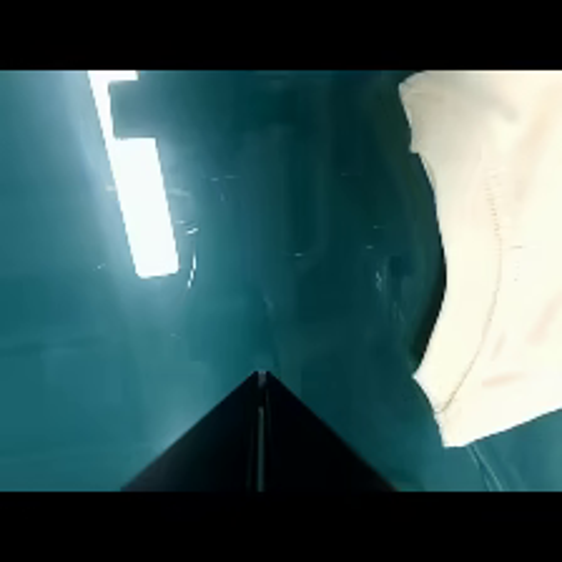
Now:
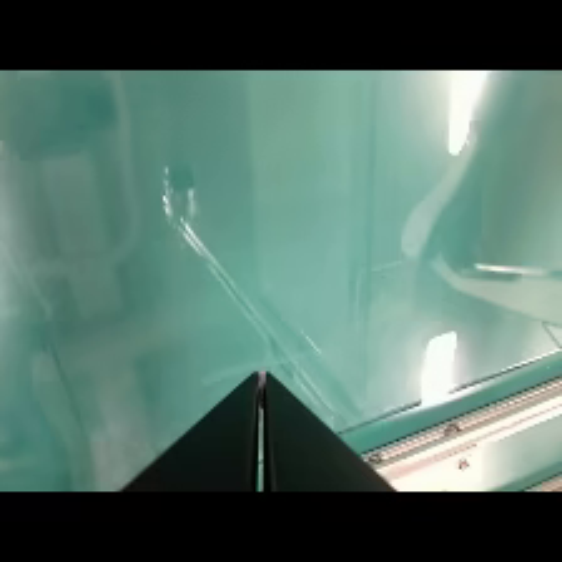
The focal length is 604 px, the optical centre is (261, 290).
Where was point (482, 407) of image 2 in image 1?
out of view
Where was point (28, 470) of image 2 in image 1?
out of view
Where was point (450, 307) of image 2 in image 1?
out of view
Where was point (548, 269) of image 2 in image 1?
out of view
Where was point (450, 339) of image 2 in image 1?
out of view
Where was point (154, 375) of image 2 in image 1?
out of view
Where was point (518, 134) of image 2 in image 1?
out of view
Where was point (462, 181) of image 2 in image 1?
out of view
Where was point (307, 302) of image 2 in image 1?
out of view
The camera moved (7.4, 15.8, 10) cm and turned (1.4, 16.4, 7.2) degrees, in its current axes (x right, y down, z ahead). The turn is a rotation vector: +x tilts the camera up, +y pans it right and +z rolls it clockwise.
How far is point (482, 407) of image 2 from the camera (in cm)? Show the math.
Same point in image 1: out of view, so can't triangulate
Estimated depth: about 47.2 cm
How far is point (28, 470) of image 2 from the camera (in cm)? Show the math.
Same point in image 1: out of view, so can't triangulate
Estimated depth: about 34.2 cm
